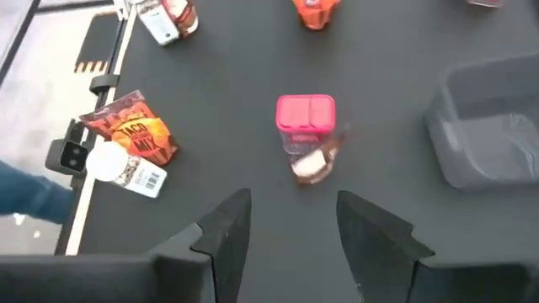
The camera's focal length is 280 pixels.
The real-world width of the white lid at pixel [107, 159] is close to 46 millimetres.
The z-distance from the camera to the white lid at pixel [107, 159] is 316 millimetres.
